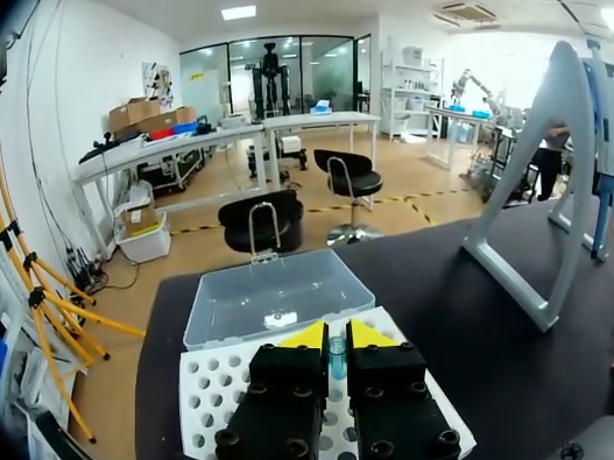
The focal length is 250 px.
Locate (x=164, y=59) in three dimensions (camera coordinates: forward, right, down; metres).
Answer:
(3.217, -2.767, -3.106)

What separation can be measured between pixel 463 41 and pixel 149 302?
6.42m

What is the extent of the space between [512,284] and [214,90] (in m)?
5.81

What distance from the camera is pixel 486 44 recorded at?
305.9 centimetres

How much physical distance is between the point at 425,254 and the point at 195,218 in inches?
82.78

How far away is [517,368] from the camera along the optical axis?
12.9cm

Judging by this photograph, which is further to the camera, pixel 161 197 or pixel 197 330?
pixel 161 197

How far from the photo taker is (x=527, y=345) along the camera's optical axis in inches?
5.65

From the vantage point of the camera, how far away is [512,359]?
0.456 ft

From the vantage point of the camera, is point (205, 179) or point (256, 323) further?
point (205, 179)

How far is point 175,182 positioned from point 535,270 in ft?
9.85

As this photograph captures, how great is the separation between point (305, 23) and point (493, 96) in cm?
425.5

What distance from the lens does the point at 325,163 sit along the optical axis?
1.23 m

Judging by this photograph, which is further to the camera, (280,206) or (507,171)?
(280,206)

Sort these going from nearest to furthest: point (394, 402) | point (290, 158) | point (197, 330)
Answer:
point (394, 402) → point (197, 330) → point (290, 158)

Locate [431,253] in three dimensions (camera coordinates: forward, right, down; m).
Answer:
(0.277, 0.153, 0.029)

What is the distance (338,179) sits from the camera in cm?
126.7

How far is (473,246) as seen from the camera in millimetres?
261

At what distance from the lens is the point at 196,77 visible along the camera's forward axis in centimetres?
428.9

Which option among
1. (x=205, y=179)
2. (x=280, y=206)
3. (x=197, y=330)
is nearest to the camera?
(x=197, y=330)

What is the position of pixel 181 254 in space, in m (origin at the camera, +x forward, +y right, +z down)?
(1.609, -0.907, 0.172)

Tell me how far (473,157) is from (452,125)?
537 millimetres

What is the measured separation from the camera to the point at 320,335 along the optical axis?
97 millimetres
